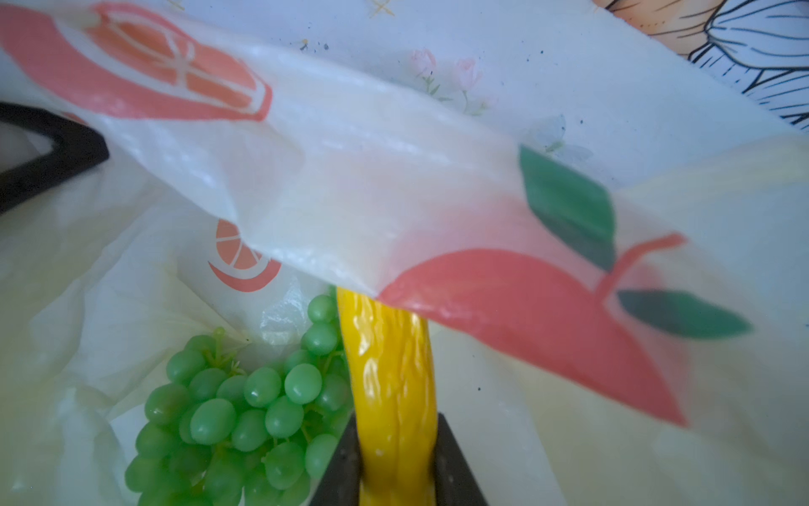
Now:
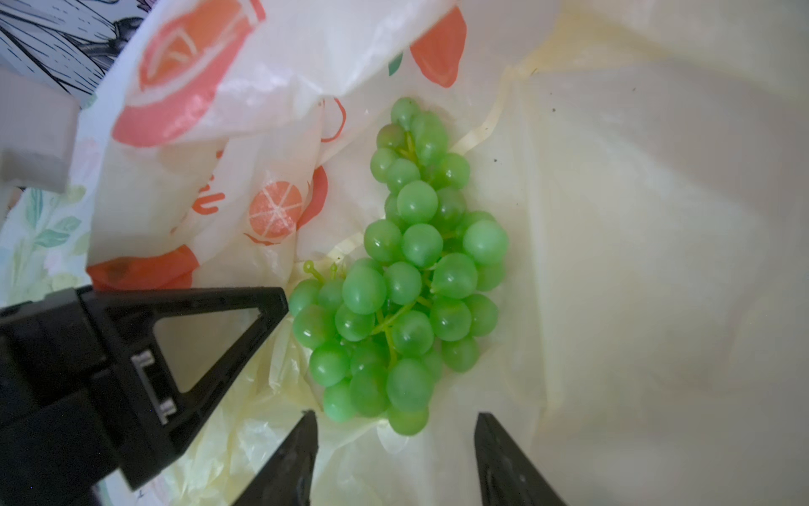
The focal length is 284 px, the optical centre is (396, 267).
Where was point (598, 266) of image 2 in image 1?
hidden
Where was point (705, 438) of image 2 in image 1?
out of view
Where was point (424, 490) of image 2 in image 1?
out of view
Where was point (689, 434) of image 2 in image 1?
out of view
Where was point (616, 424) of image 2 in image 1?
out of view
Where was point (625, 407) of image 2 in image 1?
out of view
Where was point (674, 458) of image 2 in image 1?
out of view
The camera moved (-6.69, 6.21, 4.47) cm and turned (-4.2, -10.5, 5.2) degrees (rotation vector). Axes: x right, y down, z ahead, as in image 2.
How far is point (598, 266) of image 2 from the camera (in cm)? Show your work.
In image 1: hidden, so can't triangulate
Depth by eye ≈ 14.4 cm
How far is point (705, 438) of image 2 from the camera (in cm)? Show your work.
In image 1: out of view, so can't triangulate
Depth by eye ≈ 12.5 cm
